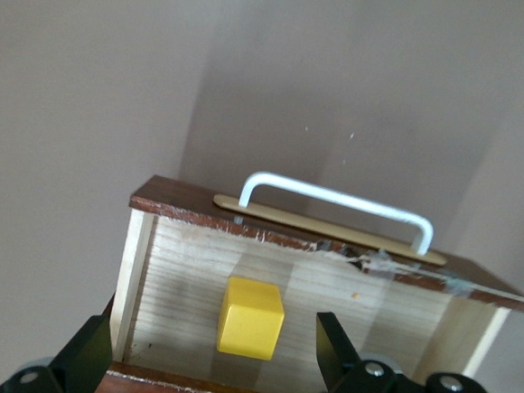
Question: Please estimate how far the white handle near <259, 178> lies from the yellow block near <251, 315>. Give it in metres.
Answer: 0.116 m

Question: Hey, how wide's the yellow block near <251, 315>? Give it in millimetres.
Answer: 52 mm

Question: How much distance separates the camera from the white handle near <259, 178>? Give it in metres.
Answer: 0.283 m

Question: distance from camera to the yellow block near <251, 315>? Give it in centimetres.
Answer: 29.4 cm

